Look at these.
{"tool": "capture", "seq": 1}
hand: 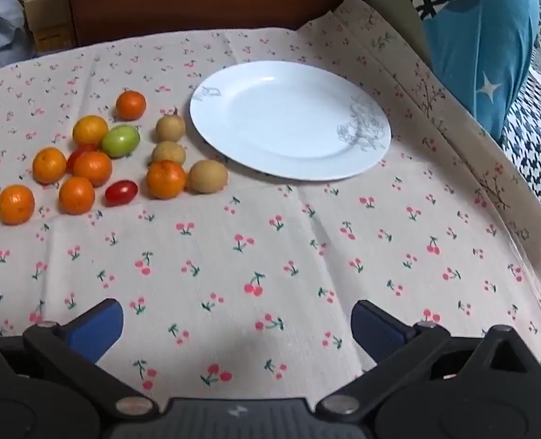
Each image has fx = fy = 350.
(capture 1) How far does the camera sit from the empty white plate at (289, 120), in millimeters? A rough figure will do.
351
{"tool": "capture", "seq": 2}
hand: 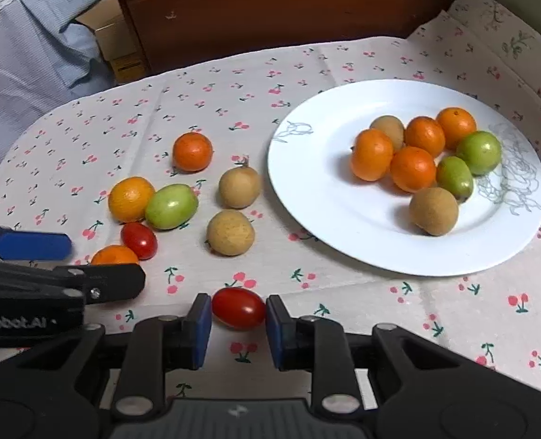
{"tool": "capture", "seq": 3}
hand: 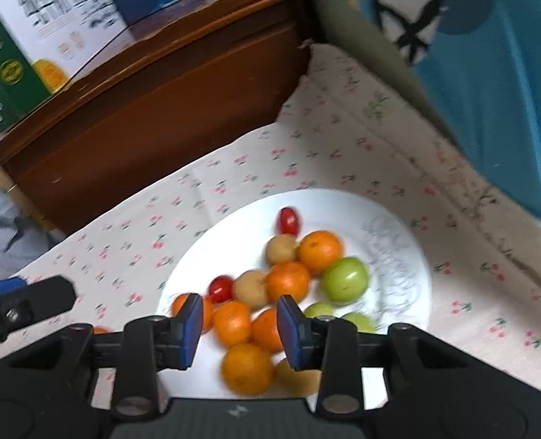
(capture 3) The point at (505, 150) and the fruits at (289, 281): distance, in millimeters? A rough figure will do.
156
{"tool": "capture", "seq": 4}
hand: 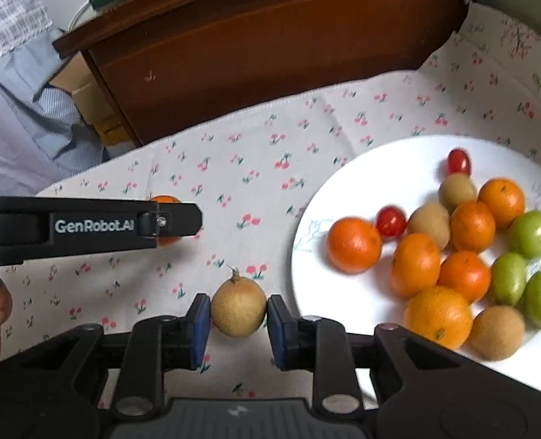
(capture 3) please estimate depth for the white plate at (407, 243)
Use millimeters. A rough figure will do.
235
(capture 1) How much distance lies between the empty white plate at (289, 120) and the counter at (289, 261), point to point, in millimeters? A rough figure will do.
167
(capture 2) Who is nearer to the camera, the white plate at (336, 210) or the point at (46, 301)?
point at (46, 301)
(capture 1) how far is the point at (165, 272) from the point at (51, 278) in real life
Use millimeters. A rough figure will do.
85
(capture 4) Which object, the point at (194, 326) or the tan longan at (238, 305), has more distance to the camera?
tan longan at (238, 305)
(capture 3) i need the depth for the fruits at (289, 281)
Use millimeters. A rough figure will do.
233
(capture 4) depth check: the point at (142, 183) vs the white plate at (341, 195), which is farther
point at (142, 183)
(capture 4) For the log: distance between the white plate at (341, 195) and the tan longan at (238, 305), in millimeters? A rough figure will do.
132
